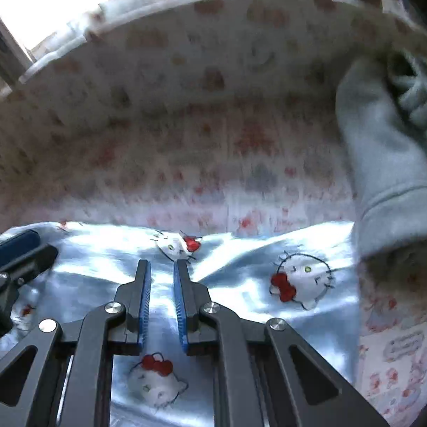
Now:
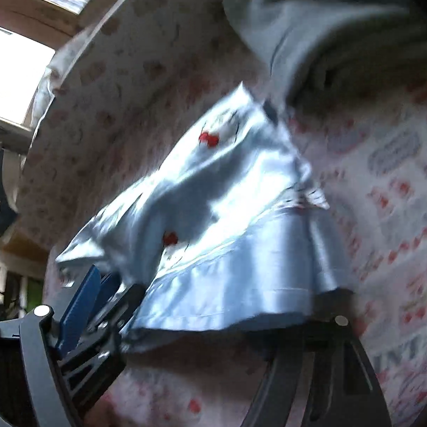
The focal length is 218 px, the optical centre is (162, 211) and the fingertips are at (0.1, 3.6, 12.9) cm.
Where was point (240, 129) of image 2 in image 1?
[328, 295]
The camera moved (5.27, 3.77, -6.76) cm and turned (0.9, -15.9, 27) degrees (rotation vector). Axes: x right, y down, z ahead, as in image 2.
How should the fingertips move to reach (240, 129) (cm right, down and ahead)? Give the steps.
In image 1: (328, 295)
Lens distortion: too large to triangulate
Depth ≈ 11.8 cm
Right of the camera ≈ 4.7 cm
Down from the camera ≈ -5.0 cm
Offset = (right, down, depth) - fingertips = (4.7, -5.0, 11.8) - (0.1, 3.6, 12.9) = (4.6, -8.6, -1.1) cm
Between the fingers? no
